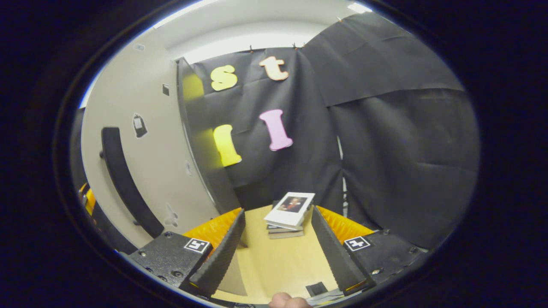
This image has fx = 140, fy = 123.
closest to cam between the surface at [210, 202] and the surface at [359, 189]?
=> The surface at [210, 202].
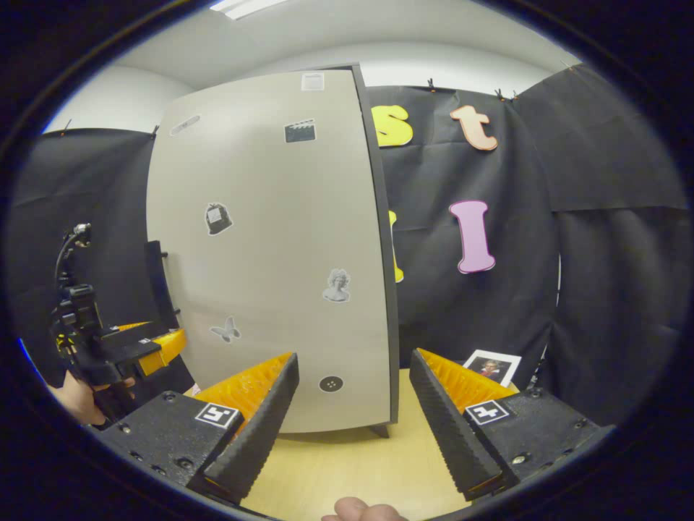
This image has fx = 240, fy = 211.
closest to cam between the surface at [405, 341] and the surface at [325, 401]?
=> The surface at [325, 401].
